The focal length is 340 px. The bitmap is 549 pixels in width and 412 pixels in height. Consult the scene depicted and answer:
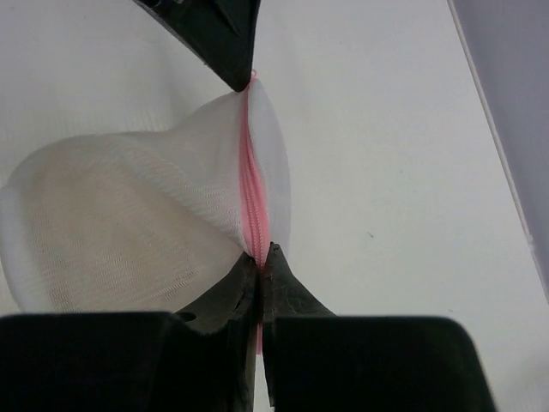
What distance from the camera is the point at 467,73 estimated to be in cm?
52.7

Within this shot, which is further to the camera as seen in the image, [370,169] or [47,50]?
[370,169]

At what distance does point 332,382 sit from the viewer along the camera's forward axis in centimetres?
3.0

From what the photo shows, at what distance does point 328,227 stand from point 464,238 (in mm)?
211

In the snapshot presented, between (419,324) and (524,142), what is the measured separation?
60.5 cm

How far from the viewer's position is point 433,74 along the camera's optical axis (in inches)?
19.46

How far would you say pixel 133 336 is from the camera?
0.033m

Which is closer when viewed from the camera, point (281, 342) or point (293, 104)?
point (281, 342)

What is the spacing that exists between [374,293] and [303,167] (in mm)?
161

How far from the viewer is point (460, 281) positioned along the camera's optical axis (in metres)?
0.432

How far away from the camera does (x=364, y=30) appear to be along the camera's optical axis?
0.455m

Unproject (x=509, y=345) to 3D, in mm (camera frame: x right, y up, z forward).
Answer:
(310, -181, 444)

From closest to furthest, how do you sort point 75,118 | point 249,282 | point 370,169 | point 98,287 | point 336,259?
point 249,282 → point 98,287 → point 75,118 → point 336,259 → point 370,169

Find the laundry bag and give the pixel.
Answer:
(207, 146)

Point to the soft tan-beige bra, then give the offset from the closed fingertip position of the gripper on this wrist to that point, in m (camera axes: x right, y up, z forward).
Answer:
(104, 233), offset (-0.117, 0.002, 0.091)

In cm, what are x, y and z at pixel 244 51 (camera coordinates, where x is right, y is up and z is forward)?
(-1.9, 9.4, 20.2)

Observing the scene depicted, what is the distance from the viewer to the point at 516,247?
1.608 ft

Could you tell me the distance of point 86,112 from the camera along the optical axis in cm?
29.6

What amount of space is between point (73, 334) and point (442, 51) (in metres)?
0.608
